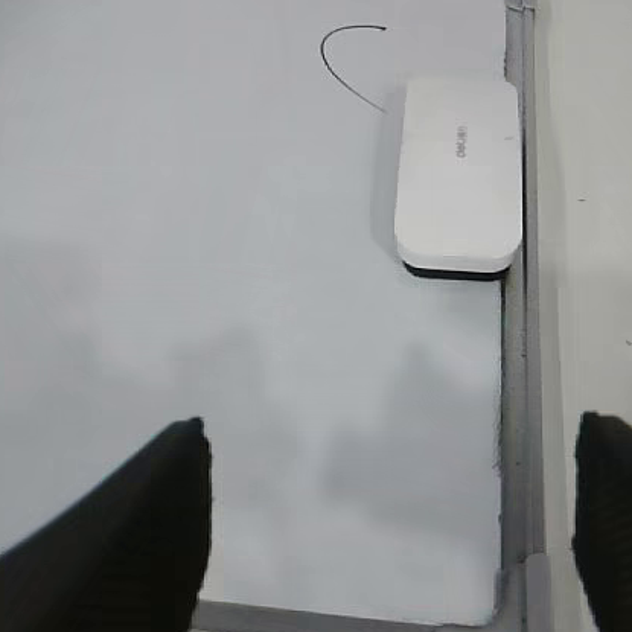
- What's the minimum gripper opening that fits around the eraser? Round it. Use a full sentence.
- To grasp the eraser, the gripper must open about 0.06 m.
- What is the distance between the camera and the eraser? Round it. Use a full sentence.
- The eraser sits 0.37 m from the camera.
